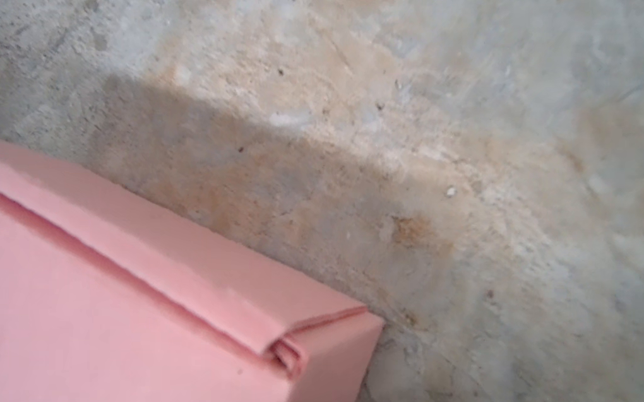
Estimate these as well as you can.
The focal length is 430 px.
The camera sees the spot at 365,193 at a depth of 102 mm.
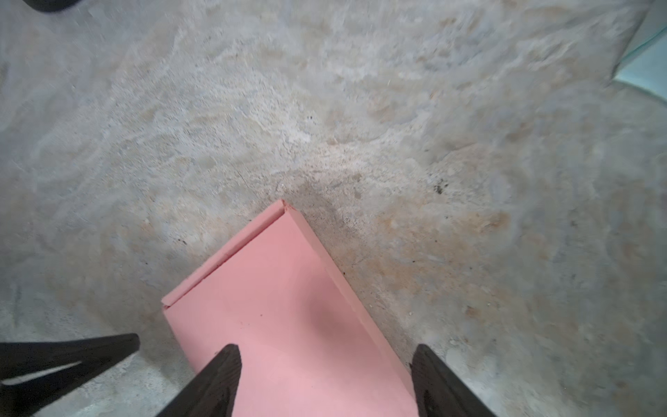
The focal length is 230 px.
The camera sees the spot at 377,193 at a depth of 182 mm.
